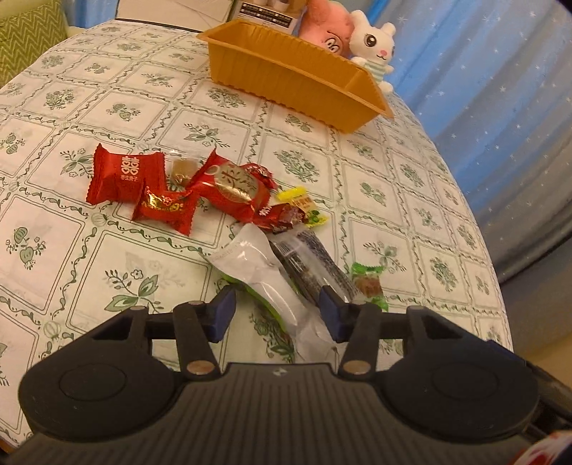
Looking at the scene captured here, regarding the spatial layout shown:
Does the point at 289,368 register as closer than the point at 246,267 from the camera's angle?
Yes

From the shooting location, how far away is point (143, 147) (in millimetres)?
220

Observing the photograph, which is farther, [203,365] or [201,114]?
[201,114]

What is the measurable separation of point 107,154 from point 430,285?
0.33 meters

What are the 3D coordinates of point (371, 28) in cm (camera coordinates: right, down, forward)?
(19.7, -42.2, 43.1)

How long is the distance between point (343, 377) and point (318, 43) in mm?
584

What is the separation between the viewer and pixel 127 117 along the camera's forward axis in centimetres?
23.3

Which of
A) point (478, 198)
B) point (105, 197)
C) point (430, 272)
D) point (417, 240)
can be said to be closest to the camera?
point (105, 197)

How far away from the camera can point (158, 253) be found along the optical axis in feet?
0.56

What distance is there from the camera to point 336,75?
439 millimetres

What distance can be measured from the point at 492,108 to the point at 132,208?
99.4 cm

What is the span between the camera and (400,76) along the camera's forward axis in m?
0.66

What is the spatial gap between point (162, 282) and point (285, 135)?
224mm

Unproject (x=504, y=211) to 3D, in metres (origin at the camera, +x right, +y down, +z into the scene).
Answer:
(0.970, -0.063, 0.840)

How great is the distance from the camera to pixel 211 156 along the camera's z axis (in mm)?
206

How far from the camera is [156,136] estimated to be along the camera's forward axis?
23.3cm

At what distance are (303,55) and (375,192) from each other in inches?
11.93

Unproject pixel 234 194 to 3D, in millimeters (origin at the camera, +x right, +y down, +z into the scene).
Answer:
(-33, -24, 194)

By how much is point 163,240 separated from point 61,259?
80mm

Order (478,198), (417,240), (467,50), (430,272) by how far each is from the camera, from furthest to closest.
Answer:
1. (478,198)
2. (467,50)
3. (417,240)
4. (430,272)

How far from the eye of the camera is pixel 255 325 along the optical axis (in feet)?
0.56

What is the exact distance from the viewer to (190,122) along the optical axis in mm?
263

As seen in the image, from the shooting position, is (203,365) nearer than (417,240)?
Yes
